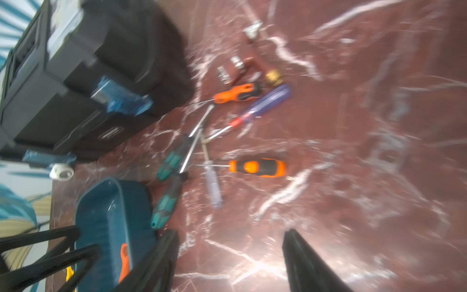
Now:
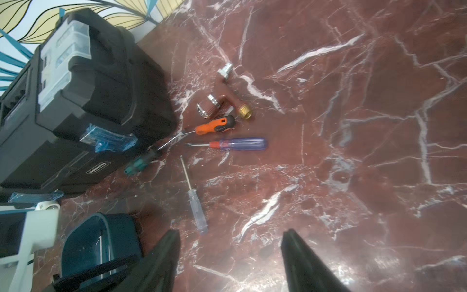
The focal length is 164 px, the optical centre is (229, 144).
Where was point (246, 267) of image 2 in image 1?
[263, 247]
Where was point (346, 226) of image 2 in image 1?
[390, 213]
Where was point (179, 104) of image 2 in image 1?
[197, 71]
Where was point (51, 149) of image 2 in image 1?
[62, 103]
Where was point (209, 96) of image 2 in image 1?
[233, 60]
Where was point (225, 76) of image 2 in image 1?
[252, 36]
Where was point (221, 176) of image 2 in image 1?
[241, 150]
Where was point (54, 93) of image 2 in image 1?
[63, 37]
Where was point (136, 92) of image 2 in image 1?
[152, 45]
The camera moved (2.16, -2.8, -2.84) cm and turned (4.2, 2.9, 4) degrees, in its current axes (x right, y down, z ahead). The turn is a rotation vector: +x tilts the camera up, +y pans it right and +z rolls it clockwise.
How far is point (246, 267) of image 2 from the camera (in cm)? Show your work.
In image 1: (263, 247)
Lens distortion: small, but non-square pixels can throw off triangulation
Depth by eye ≈ 25.6 cm
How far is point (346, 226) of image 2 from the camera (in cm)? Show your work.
In image 1: (390, 213)
Lens distortion: small, but non-square pixels can throw off triangulation
Depth by eye ≈ 21.5 cm
